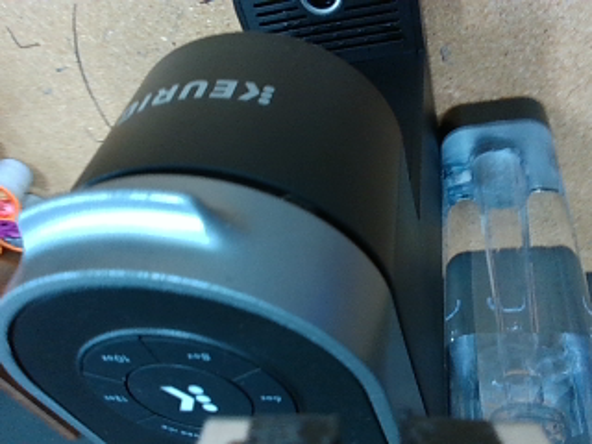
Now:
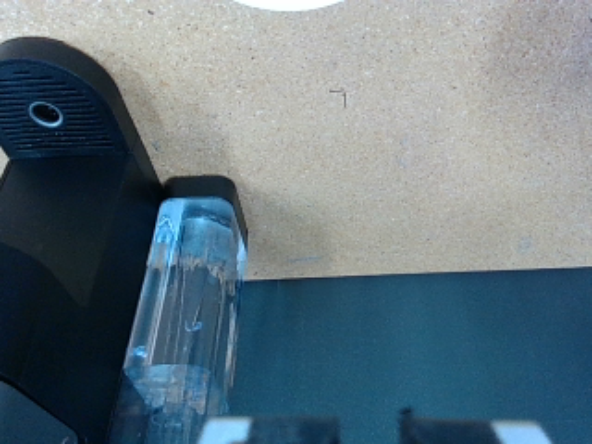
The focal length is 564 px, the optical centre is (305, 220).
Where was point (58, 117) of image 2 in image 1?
[334, 0]
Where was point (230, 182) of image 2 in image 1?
[540, 106]
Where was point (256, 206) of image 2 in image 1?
[567, 148]
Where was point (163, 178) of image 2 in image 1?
[442, 109]
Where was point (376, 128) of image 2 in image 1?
out of view
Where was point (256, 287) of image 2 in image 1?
hidden
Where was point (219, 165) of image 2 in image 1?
[529, 79]
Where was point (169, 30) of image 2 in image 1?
out of view
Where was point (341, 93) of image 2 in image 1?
out of view
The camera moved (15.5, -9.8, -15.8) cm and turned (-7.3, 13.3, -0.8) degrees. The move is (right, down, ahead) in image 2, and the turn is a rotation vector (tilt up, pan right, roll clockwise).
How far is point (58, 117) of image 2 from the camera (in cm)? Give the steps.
In image 1: (334, 0)
Lens distortion: small
Corrected for the turn = (334, 0) rotated by (7.3, -13.3, 0.8) degrees = (203, -93)
Parallax in y = -93 - 117 = -210 px
Pixels from centre = -93 - 220 = -313 px
Depth = (focal length * move down - pixels from centre * move ahead) / parallax = (564 * (-9.8) - (-313) * (-15.8)) / (-210) = (-5527.2 - 4945.4) / (-210) = -10472.6 / (-210) = 49.9 cm
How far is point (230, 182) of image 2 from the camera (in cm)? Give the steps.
In image 1: (540, 106)
Lens distortion: small
Corrected for the turn = (540, 106) rotated by (7.3, -13.3, 0.8) degrees = (404, 41)
Parallax in x = 404 - 230 = 174 px
Pixels from centre = 404 - 305 = 99 px
Depth = (focal length * move right - pixels from centre * move ahead) / parallax = (564 * 15.5 - 99 * (-15.8)) / 174 = (8742 - (-1564.2)) / 174 = 10306.2 / 174 = 59.2 cm
